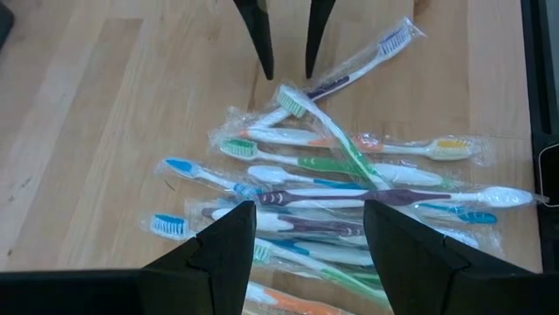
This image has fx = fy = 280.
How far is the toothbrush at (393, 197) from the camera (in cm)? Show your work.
Actual size ≈ 18.0 cm
Endpoints: (258, 197), (532, 197)
Apparent size = 532 - 258 = 274 px
Depth = focal length · actual size / apparent size = 280 · 18.0 / 274 = 18.4 cm
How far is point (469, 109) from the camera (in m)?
0.231
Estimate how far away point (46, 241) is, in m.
0.246
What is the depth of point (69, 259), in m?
0.238
